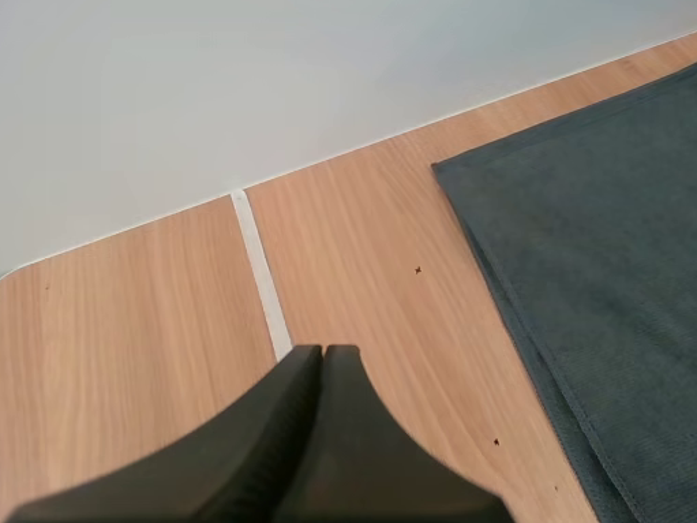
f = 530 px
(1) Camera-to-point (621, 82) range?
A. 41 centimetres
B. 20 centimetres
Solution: A. 41 centimetres
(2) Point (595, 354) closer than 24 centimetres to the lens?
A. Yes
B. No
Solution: B. No
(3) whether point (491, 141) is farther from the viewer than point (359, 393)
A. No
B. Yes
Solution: B. Yes
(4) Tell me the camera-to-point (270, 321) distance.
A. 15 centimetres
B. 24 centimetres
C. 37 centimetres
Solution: C. 37 centimetres
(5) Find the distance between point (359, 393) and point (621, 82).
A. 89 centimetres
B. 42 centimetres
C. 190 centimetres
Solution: B. 42 centimetres
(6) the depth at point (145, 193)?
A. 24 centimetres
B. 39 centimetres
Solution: B. 39 centimetres
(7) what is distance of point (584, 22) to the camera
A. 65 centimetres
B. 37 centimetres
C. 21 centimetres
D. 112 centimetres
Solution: B. 37 centimetres
